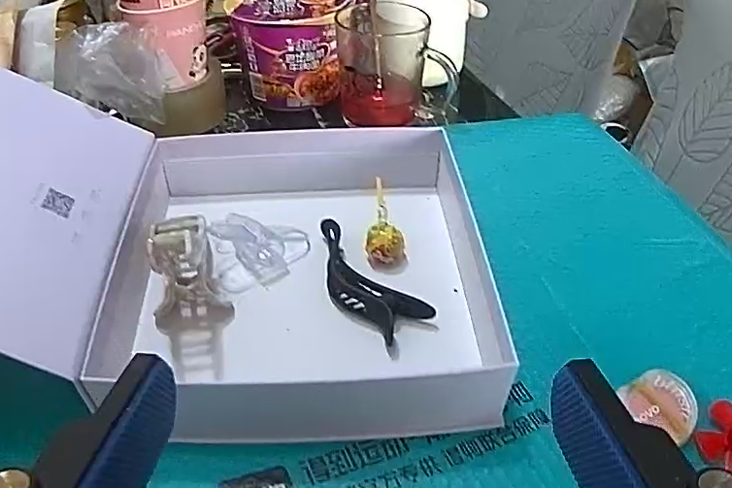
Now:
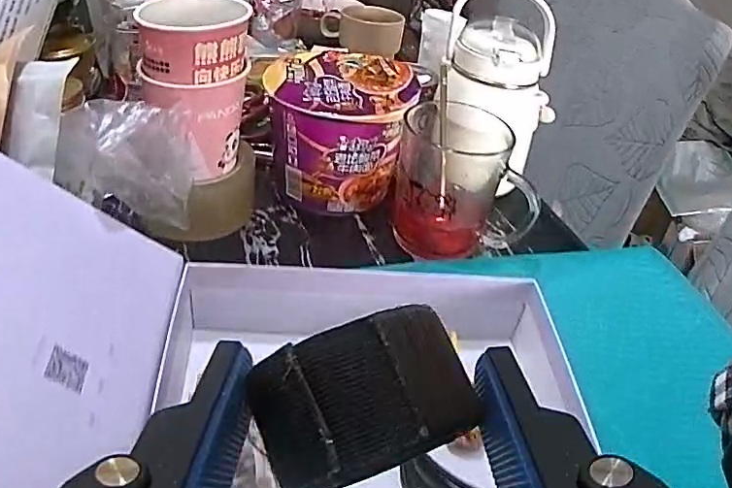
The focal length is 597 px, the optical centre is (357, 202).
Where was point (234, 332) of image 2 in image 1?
[198, 194]
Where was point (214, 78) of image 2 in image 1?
[175, 1]
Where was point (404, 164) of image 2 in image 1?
[343, 57]
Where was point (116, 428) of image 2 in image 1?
[94, 242]
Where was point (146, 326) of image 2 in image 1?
[121, 178]
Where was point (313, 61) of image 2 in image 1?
out of view
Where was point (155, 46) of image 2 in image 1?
out of view
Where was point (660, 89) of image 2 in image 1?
out of view
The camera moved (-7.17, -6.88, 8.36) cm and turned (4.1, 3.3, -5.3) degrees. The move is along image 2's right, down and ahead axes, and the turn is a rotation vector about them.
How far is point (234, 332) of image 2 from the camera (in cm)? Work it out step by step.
In image 1: (198, 194)
Lens distortion: small
Without the rotation = (198, 194) rotated by (-4.1, -3.3, 5.3) degrees = (160, 220)
Shift in y = 220 − 332 = -112 px
Pixels from centre = 220 − 202 = 18 px
Depth = (focal length × move down − pixels from centre × move ahead) ÷ shift = (597 × (-6.88) − 18 × 8.36) ÷ (-112) = (-4107.36 − 150.48) ÷ (-112) = -4257.84 ÷ (-112) = 38.0 cm
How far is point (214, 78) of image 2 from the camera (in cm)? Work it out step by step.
In image 1: (175, 1)
Lens distortion: too large to triangulate
Depth by eye ≈ 40.5 cm
